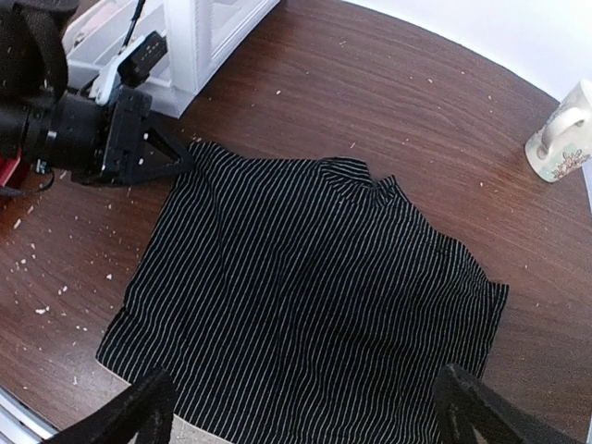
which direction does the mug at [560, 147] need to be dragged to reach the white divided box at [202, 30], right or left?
left
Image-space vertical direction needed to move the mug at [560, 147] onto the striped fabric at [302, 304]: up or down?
down
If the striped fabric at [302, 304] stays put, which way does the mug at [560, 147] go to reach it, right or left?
left
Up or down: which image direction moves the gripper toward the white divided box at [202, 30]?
up
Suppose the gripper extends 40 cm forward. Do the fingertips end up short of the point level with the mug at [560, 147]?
no
